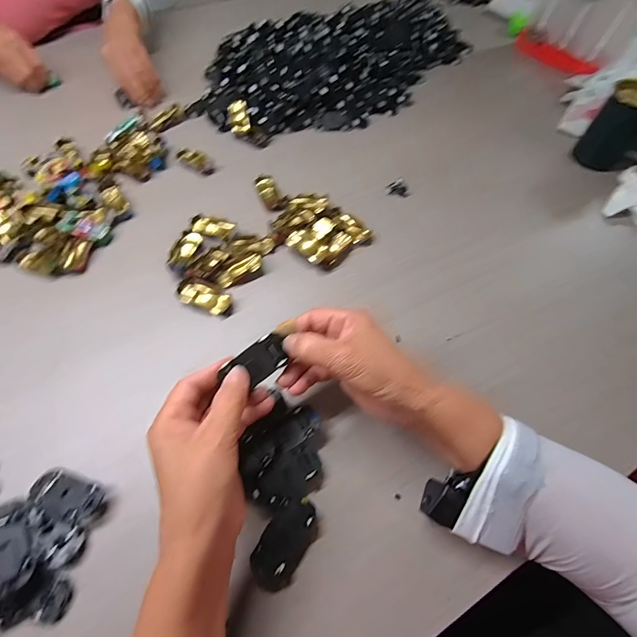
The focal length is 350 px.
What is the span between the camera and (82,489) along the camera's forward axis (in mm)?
301

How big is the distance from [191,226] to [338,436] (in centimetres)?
32.8

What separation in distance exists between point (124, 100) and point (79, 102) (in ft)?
1.788

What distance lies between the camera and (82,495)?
0.294 meters

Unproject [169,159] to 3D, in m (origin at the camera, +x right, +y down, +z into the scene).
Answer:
(-0.232, -0.247, 0.535)

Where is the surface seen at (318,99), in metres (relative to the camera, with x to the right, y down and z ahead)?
(0.000, -0.371, 0.590)

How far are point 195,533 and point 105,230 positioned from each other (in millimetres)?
401

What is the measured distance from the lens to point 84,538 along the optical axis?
0.942 feet

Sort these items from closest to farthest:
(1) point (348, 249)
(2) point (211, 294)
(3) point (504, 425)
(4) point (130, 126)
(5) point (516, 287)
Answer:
(3) point (504, 425) < (2) point (211, 294) < (1) point (348, 249) < (4) point (130, 126) < (5) point (516, 287)

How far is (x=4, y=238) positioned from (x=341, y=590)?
57.4 cm

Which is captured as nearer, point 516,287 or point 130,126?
point 130,126

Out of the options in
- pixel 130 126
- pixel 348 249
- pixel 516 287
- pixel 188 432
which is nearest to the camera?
pixel 188 432

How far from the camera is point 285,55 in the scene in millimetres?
594

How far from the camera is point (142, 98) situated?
0.606 meters

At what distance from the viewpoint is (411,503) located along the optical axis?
1.011 feet

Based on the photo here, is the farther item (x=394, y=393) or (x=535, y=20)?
(x=535, y=20)

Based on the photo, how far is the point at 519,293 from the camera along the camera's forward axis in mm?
628

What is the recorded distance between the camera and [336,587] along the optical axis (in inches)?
11.33

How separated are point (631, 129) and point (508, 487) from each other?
60.4 centimetres

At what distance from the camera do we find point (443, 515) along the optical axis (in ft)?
0.890

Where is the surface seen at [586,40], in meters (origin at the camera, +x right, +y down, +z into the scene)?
(0.513, -0.531, 0.676)

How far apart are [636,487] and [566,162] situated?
487 mm

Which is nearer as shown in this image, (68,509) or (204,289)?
(68,509)
